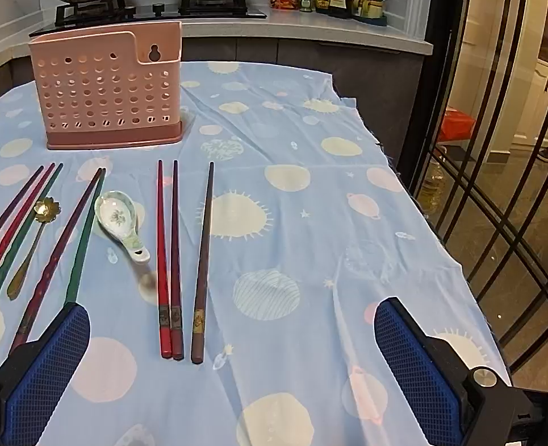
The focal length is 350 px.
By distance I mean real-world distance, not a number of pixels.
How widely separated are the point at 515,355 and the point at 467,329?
2.908 feet

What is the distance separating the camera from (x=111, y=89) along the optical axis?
357mm

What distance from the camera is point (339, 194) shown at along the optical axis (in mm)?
374

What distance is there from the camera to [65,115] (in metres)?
0.367

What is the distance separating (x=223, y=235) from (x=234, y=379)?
0.134 m

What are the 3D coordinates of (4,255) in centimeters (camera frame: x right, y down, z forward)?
(-23.9, 3.2, 24.7)

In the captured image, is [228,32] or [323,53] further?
[323,53]

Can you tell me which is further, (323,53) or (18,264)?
(323,53)

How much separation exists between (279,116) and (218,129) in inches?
4.09

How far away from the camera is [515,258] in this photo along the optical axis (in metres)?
0.810

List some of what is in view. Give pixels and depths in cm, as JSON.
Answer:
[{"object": "gold flower-bowl spoon", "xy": [33, 243], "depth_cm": 26.4}, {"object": "white ceramic spoon", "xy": [121, 226], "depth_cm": 29.2}, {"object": "pink perforated utensil holder", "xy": [113, 90], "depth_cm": 35.8}]

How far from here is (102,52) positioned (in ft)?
1.064

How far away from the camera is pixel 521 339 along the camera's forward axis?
2.729 feet

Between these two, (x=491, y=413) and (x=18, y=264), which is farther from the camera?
(x=18, y=264)

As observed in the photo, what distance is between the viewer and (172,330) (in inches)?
8.85

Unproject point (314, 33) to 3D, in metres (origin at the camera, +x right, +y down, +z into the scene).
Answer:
(0.130, -0.540, 0.907)

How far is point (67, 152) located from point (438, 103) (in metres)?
1.122

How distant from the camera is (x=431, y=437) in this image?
0.239 ft
